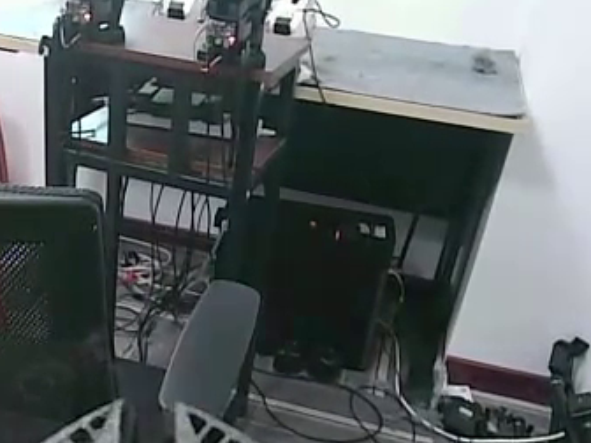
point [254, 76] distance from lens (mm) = 1092
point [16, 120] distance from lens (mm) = 1926
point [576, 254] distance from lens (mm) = 1629
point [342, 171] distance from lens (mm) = 1608
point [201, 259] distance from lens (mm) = 1809
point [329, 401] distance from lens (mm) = 1542
